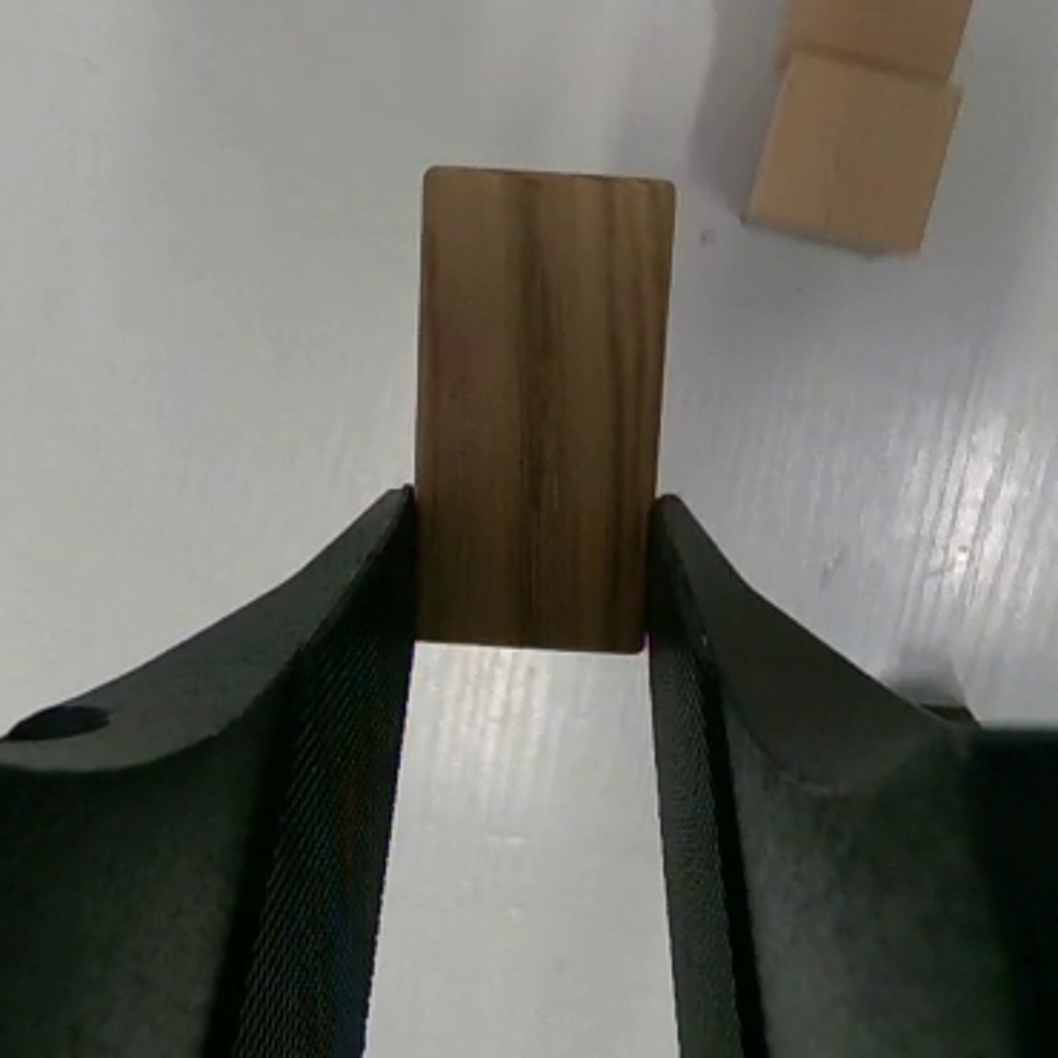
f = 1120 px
The estimated depth of the tan rectangular block at (x=544, y=264) from the camera is 6 in.
